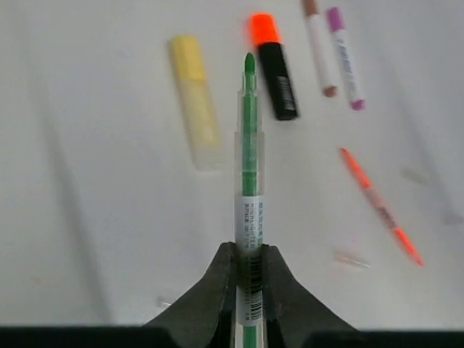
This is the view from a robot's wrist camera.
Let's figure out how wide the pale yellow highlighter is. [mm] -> 25
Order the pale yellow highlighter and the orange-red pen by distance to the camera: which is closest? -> pale yellow highlighter
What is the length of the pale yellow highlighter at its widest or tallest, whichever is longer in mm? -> 115
